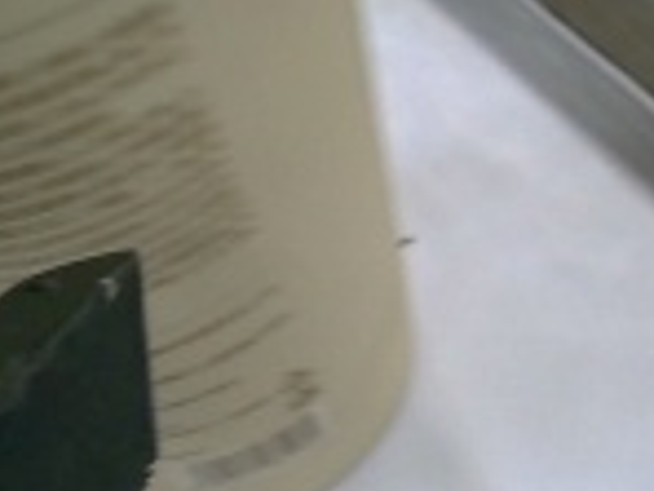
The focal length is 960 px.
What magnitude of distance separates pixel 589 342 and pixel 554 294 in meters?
0.014

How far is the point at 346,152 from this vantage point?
0.420 ft

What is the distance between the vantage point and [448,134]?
23.9 cm

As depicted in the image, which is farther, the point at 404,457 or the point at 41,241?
the point at 404,457

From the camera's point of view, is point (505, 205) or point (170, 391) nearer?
point (170, 391)

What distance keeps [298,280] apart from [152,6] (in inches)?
2.03

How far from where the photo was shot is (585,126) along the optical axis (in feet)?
0.768

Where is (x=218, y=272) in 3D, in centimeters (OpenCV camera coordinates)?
(-1.3, 0.3, 12.2)

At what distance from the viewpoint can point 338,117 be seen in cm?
12.2

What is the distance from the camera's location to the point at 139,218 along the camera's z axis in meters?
0.110

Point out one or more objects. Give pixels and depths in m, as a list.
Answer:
- green bottle (37, 90): 0.094 m

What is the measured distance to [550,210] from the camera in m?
0.223

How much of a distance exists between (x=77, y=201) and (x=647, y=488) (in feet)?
0.430

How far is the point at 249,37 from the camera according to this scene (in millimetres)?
102

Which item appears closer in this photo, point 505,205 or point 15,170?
point 15,170

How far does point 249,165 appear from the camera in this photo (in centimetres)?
11.3

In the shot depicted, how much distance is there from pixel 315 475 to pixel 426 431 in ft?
0.087

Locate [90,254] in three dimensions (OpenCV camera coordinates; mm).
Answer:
(-26, 1, 112)
